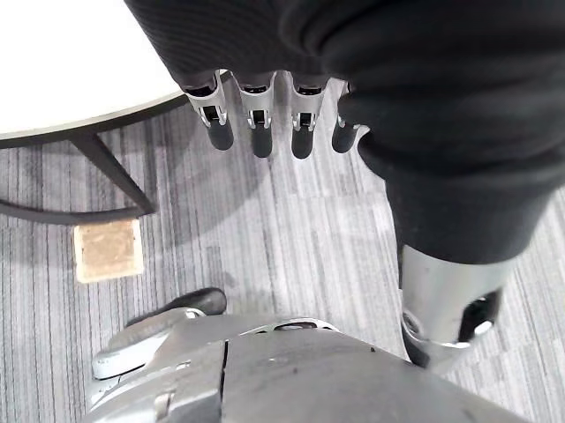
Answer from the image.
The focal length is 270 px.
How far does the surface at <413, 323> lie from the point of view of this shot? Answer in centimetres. I'd say 8.7 centimetres.
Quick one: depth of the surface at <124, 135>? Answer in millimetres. Estimated at 631 millimetres.
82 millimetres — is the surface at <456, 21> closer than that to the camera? yep
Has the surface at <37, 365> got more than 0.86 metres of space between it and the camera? nope
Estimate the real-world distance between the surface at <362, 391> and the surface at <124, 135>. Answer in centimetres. Straight line: 72.1 centimetres.
